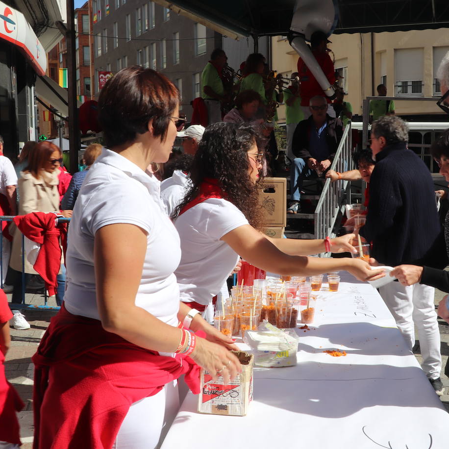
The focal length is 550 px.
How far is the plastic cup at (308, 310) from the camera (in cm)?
293.4
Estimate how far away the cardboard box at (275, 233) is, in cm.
598.0
